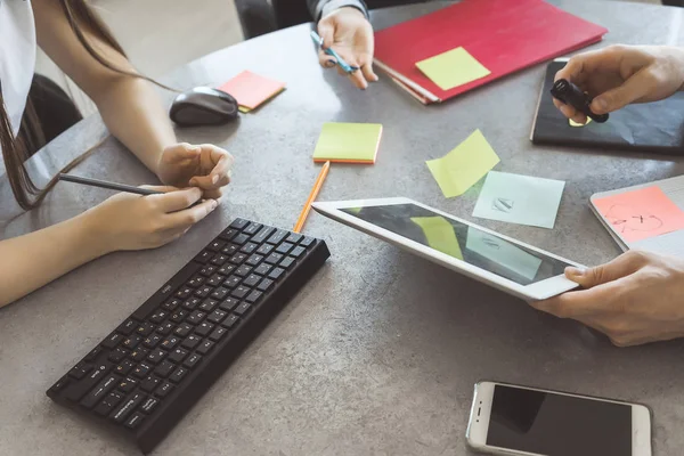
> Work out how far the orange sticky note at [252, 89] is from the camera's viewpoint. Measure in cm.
113
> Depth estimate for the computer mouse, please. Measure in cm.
107
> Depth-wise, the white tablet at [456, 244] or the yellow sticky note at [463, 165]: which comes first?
white tablet
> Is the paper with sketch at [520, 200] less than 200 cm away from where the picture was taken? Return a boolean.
True
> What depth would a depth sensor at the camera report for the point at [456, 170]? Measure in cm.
97
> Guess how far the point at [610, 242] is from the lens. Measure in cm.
87
